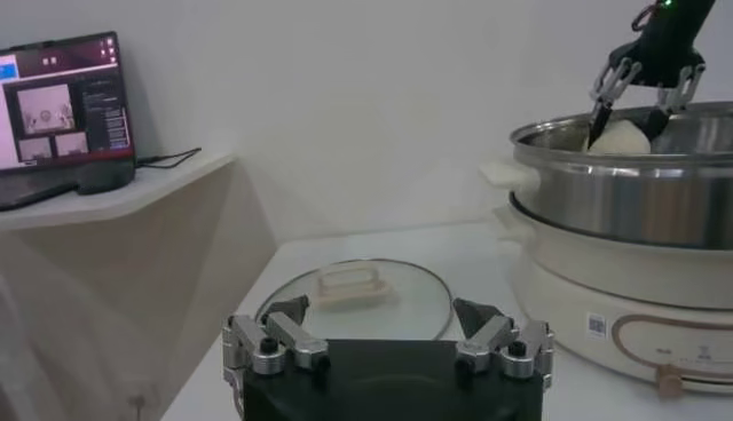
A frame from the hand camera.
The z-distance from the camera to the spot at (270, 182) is 79.2 cm.
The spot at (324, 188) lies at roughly 78.3 cm from the camera.
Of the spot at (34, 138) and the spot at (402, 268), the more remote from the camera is the spot at (34, 138).
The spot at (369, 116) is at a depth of 72.5 cm.
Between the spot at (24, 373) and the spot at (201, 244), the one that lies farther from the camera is the spot at (24, 373).
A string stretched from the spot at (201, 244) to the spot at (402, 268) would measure 49.9 cm.
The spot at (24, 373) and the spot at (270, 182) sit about 92.8 cm from each other.
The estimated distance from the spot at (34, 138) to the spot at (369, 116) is 67.5 cm.
